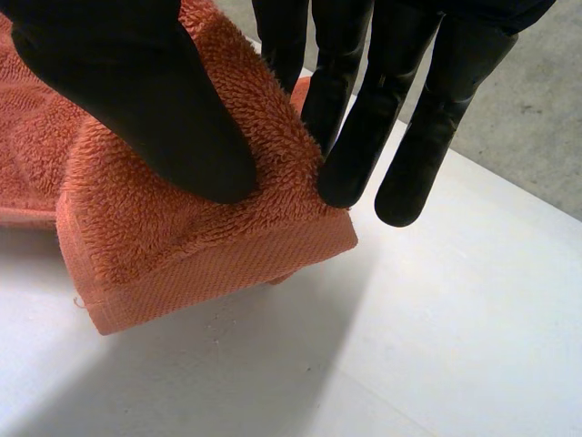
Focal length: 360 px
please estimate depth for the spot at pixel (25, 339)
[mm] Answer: 128 millimeters
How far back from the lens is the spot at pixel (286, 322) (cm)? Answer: 17.5 centimeters
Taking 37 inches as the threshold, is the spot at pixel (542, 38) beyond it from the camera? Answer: no
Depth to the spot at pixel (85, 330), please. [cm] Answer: 13.9 centimeters
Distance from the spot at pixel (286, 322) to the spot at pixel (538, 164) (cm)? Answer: 57.4 centimeters
